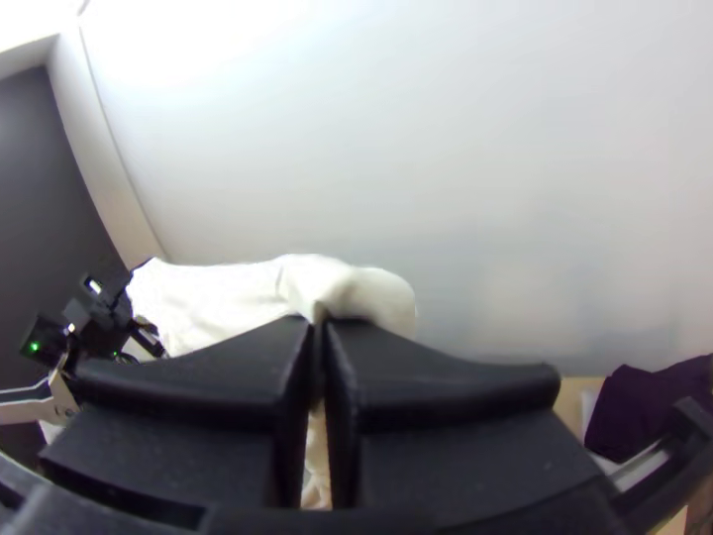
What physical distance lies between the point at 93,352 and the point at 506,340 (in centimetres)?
76.4

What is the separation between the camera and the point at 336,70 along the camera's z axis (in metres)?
0.518

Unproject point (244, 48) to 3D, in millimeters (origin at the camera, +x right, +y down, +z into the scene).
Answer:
(-218, -437, 550)

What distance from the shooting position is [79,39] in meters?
0.711

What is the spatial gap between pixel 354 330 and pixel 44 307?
1797 mm

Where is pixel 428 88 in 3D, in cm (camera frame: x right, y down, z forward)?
(12.1, -27.9, 48.0)

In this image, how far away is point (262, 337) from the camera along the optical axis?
71mm

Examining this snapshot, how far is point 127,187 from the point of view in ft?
3.423

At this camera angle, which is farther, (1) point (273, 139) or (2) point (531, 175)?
(1) point (273, 139)

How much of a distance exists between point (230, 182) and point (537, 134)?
27.17 inches

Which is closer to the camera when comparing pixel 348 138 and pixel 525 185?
pixel 525 185

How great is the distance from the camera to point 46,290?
1109mm

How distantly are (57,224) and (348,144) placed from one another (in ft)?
4.951

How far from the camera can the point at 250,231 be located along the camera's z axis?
85.4 centimetres

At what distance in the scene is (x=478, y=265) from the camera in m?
0.633

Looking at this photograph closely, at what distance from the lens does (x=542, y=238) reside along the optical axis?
21.48 inches

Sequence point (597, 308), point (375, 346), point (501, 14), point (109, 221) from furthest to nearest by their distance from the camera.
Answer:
point (109, 221) > point (597, 308) > point (501, 14) > point (375, 346)
